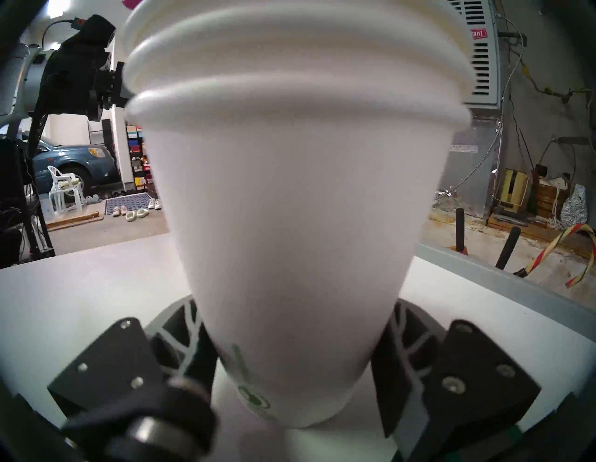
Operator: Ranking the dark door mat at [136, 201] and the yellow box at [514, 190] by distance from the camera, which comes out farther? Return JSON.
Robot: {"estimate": "dark door mat"}
